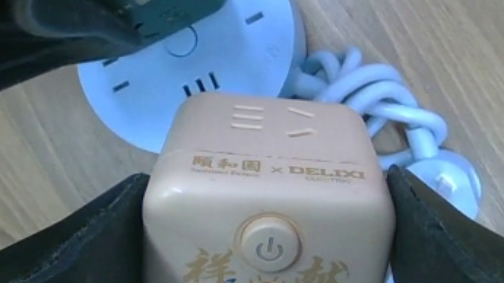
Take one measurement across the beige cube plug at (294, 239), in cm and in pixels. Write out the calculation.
Real span ~ 5.3 cm
Opposite edges: (145, 231), (388, 244)
Apparent span = sqrt((388 - 145)**2 + (244 - 231)**2) = 243 px
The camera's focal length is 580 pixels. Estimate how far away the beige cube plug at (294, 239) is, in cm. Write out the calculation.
Depth = focal length * real span / apparent span = 580 * 5.3 / 243 = 12.7 cm
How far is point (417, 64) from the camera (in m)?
0.271
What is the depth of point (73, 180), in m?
0.285
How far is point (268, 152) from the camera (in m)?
0.135
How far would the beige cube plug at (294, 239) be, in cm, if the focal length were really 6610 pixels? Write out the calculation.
Depth = focal length * real span / apparent span = 6610 * 5.3 / 243 = 144.2 cm
